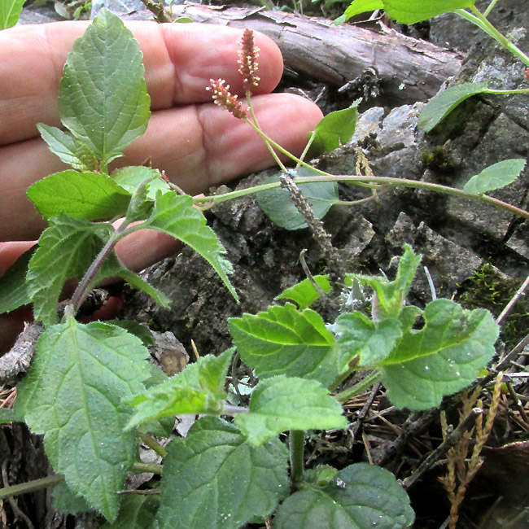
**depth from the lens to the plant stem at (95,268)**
0.162 m

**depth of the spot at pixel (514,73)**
0.201 m

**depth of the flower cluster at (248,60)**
0.190 m

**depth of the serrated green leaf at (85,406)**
0.141 m

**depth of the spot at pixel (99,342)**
0.148 m

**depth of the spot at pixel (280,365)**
0.135 m

